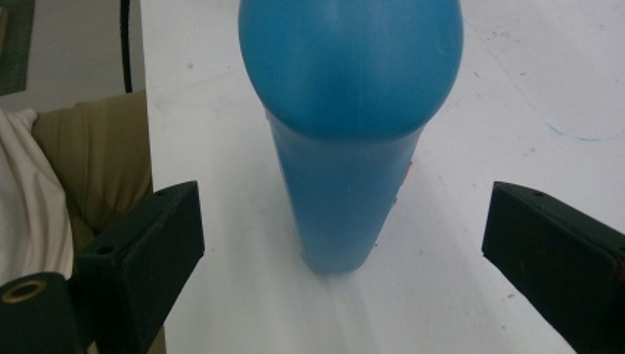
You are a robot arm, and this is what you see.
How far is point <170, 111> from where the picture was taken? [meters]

Depth: 0.266 meters.

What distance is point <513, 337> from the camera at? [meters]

Point <513, 337> sits about 0.185 meters away.

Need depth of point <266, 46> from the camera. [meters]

0.064 meters from the camera.

